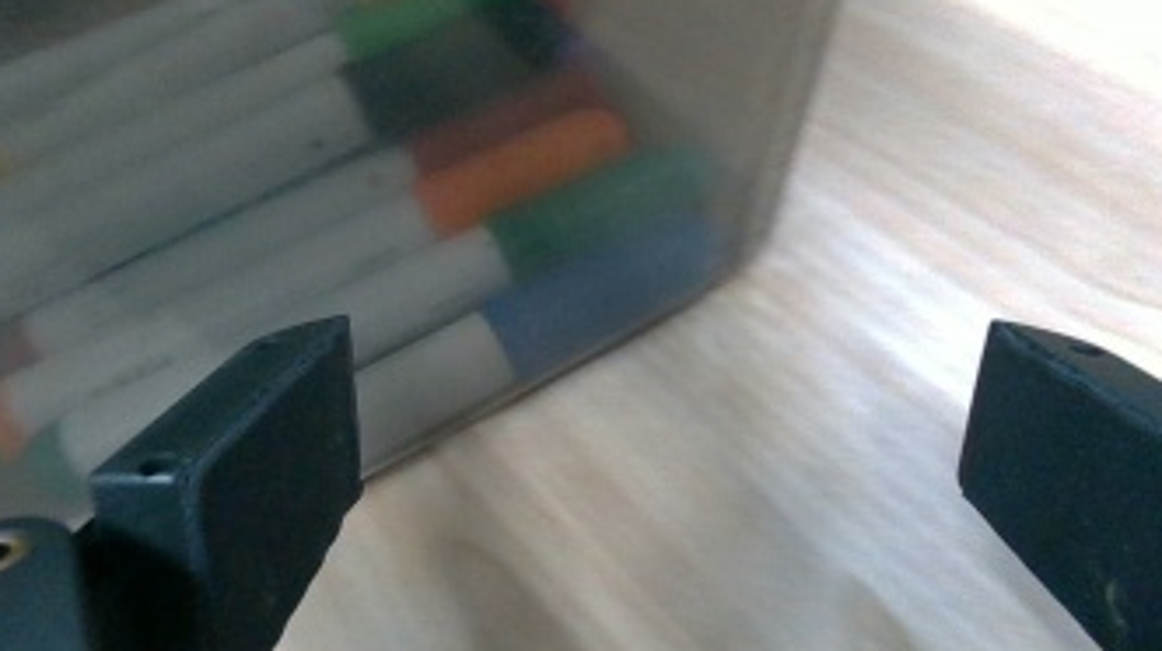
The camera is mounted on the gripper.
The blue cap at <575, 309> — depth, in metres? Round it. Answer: 0.15 m
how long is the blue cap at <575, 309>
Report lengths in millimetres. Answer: 50 mm
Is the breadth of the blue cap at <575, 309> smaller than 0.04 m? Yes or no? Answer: yes
